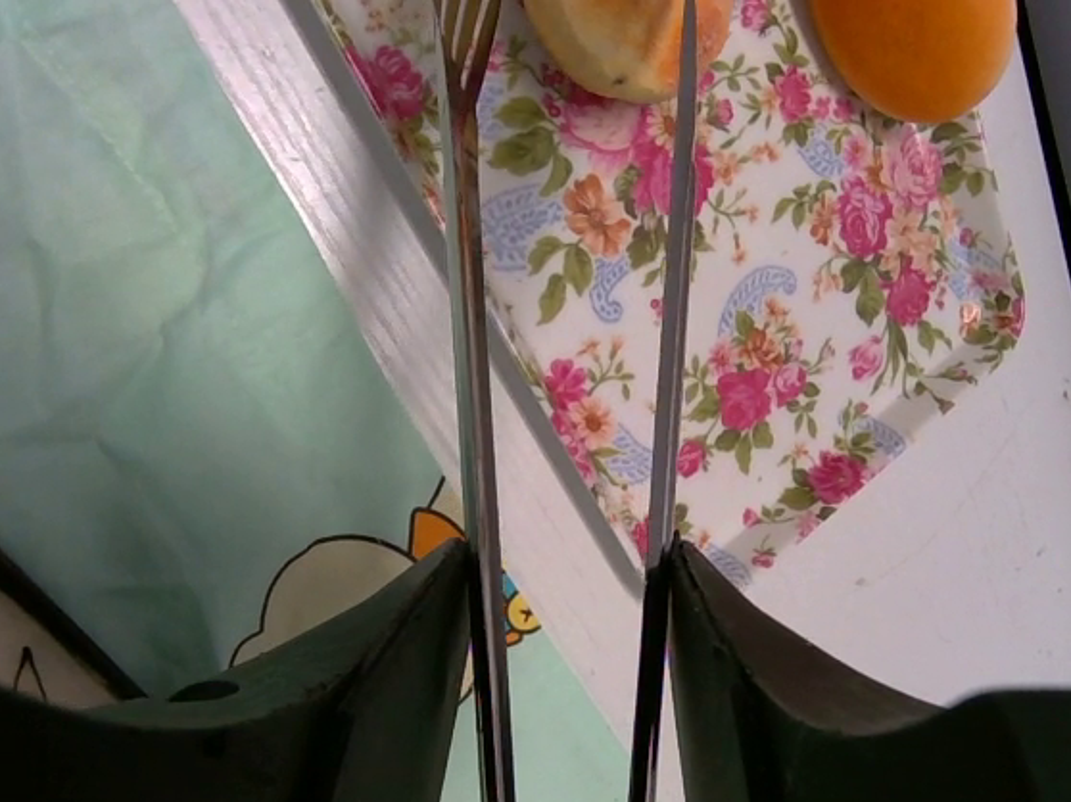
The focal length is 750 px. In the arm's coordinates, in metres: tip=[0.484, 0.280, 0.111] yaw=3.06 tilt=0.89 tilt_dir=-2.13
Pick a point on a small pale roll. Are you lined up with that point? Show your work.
Small pale roll: at (607, 39)
Going straight down, the gripper lands at: (433, 492)
Gap right in the picture ≈ 0.036 m
Gap up in the picture ≈ 0.121 m
Picture right, in the arm's axes = (cos(yaw), sin(yaw)) = (cos(3.06), sin(3.06)) = (-0.997, 0.082)
Picture up, in the arm's axes = (-sin(yaw), cos(yaw)) = (-0.082, -0.997)
Move = gap right × picture right + gap up × picture up = 0.036 × (-0.997, 0.082) + 0.121 × (-0.082, -0.997) = (-0.046, -0.118) m
Goal = tip + move = (0.484, 0.280) + (-0.046, -0.118) = (0.438, 0.162) m
Distance to move = √((-0.046)² + (-0.118)²) = 0.127 m
Lined up (within 0.02 m)? 0.127 ≥ 0.02, so no
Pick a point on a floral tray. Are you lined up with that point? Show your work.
Floral tray: at (753, 386)
Going straight down, the gripper lands at: (433, 492)
Gap right in the picture ≈ 0.119 m
Gap up in the picture ≈ 0.032 m
Picture right, in the arm's axes = (cos(yaw), sin(yaw)) = (cos(3.06), sin(3.06)) = (-0.997, 0.082)
Picture up, in the arm's axes = (-sin(yaw), cos(yaw)) = (-0.082, -0.997)
Move = gap right × picture right + gap up × picture up = 0.119 × (-0.997, 0.082) + 0.032 × (-0.082, -0.997) = (-0.121, -0.022) m
Goal = tip + move = (0.484, 0.280) + (-0.121, -0.022) = (0.363, 0.258) m
Distance to move = √((-0.121)² + (-0.022)²) = 0.123 m
Lined up (within 0.02 m)? 0.123 ≥ 0.02, so no
